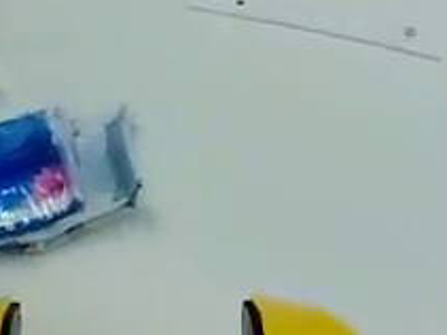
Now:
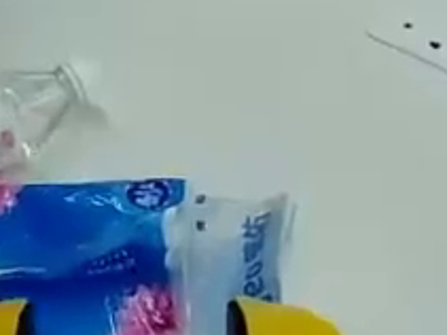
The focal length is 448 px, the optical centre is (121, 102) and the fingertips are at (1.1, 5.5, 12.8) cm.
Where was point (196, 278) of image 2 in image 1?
[78, 160]
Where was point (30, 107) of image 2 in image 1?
out of view
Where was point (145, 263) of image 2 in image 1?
[43, 148]
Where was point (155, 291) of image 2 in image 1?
[53, 171]
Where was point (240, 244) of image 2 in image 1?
[104, 137]
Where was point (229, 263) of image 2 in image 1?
[99, 148]
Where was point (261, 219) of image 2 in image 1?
[114, 122]
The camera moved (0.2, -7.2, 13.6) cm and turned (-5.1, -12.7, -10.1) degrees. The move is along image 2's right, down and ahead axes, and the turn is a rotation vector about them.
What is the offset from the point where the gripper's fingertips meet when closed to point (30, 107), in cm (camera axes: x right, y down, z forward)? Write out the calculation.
In image 1: out of view, so can't triangulate
Estimated depth ≈ 28.5 cm
Right of the camera = (x − centre x) × depth ÷ focal length = (30 − 121) × 28.5 ÷ 448 = -5.8 cm
Down from the camera = (y − centre y) × depth ÷ focal length = (107 − 102) × 28.5 ÷ 448 = 0.3 cm
From the fingertips = (right, down, depth) − fingertips = (-5.8, 0.3, 28.5) − (1.1, 5.5, 12.8) = (-6.9, -5.2, 15.7) cm
Would closing now pinch that exact spot? no
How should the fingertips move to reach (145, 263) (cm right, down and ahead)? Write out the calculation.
In image 1: (43, 148)
Lens distortion: small
With the camera's turn undone = (43, 148) rotated by (5.1, 12.7, 10.1) degrees = (140, 102)
Disparity in y = 102 − 263 = -161 px
Pixels from centre = 102 − 102 = 0 px
Depth = (focal length × move down − pixels from centre × move ahead) ÷ disparity = (448 × (-7.2) − 0 × 13.6) ÷ (-161) = (-3225.6 − 0) ÷ (-161) = -3225.6 ÷ (-161) = 20.0 cm
Right of the camera ≈ 1.1 cm
Down from the camera ≈ 7.6 cm
From the fingertips = (right, down, depth) − fingertips = (1.1, 7.6, 20.0) − (1.1, 5.5, 12.8) = (0.0, 2.1, 7.2) cm
Would closing now pinch that exact spot? no
